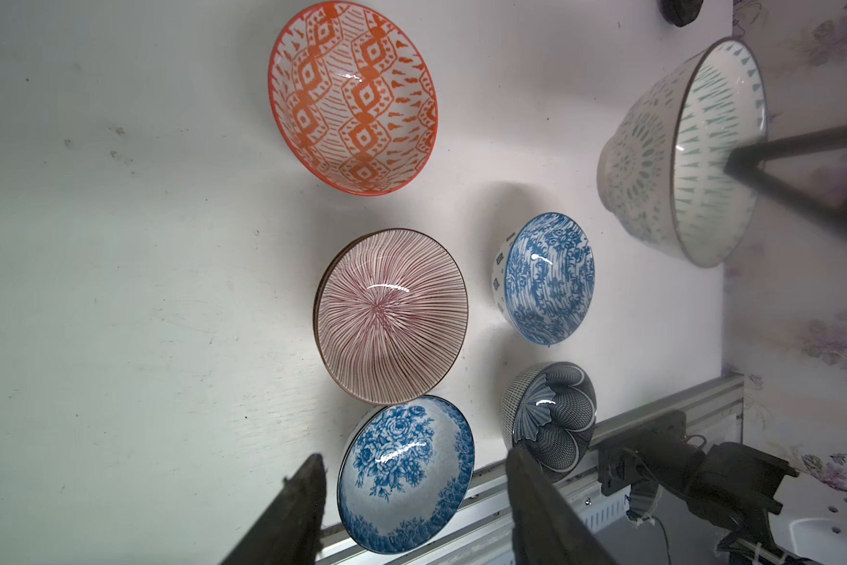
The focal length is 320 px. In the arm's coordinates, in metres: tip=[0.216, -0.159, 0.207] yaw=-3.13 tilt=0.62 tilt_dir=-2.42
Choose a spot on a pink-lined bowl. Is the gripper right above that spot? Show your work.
Pink-lined bowl: pixel (392, 315)
Going straight down, the gripper lands at: (328, 354)
Error right in the picture: about 0.062 m
Error up in the picture: about 0.012 m
Picture right, in the arm's axes = (cos(yaw), sin(yaw)) = (cos(-3.13), sin(-3.13)) = (-1.000, -0.012)
Picture up, in the arm's axes = (-sin(yaw), cos(yaw)) = (0.012, -1.000)
Move = error right * picture right + error up * picture up = 0.062 * (-1.000, -0.012) + 0.012 * (0.012, -1.000) = (-0.062, -0.013) m
New position = tip + move = (0.216, -0.159) + (-0.062, -0.013) = (0.154, -0.172) m
Length of the move = sqrt((-0.062)^2 + (-0.013)^2) = 0.063 m
Lined up (within 0.02 m)? 0.063 >= 0.02, so no
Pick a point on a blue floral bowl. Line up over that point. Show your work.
Blue floral bowl: pixel (404, 474)
Going straight down, the gripper lands at: (328, 354)
Error right in the picture: about 0.078 m
Error up in the picture: about -0.130 m
Picture right, in the arm's axes = (cos(yaw), sin(yaw)) = (cos(-3.13), sin(-3.13)) = (-1.000, -0.012)
Picture up, in the arm's axes = (-sin(yaw), cos(yaw)) = (0.012, -1.000)
Move = error right * picture right + error up * picture up = 0.078 * (-1.000, -0.012) + (-0.130) * (0.012, -1.000) = (-0.080, 0.129) m
New position = tip + move = (0.216, -0.159) + (-0.080, 0.129) = (0.136, -0.030) m
Length of the move = sqrt((-0.080)^2 + 0.129^2) = 0.152 m
Lined up before moving (within 0.02 m)? 0.152 >= 0.02, so no
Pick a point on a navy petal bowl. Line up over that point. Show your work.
Navy petal bowl: pixel (549, 413)
Going straight down, the gripper lands at: (328, 354)
Error right in the picture: about 0.254 m
Error up in the picture: about -0.109 m
Picture right, in the arm's axes = (cos(yaw), sin(yaw)) = (cos(-3.13), sin(-3.13)) = (-1.000, -0.012)
Picture up, in the arm's axes = (-sin(yaw), cos(yaw)) = (0.012, -1.000)
Move = error right * picture right + error up * picture up = 0.254 * (-1.000, -0.012) + (-0.109) * (0.012, -1.000) = (-0.255, 0.106) m
New position = tip + move = (0.216, -0.159) + (-0.255, 0.106) = (-0.039, -0.053) m
Length of the move = sqrt((-0.255)^2 + 0.106^2) = 0.276 m
Lined up before moving (within 0.02 m)? 0.276 >= 0.02, so no
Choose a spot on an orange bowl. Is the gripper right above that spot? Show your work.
Orange bowl: pixel (352, 97)
Going straight down, the gripper lands at: (328, 354)
Error right in the picture: about 0.037 m
Error up in the picture: about 0.178 m
Picture right, in the arm's axes = (cos(yaw), sin(yaw)) = (cos(-3.13), sin(-3.13)) = (-1.000, -0.012)
Picture up, in the arm's axes = (-sin(yaw), cos(yaw)) = (0.012, -1.000)
Move = error right * picture right + error up * picture up = 0.037 * (-1.000, -0.012) + 0.178 * (0.012, -1.000) = (-0.035, -0.178) m
New position = tip + move = (0.216, -0.159) + (-0.035, -0.178) = (0.181, -0.337) m
Length of the move = sqrt((-0.035)^2 + (-0.178)^2) = 0.181 m
Lined up (within 0.02 m)? 0.181 >= 0.02, so no
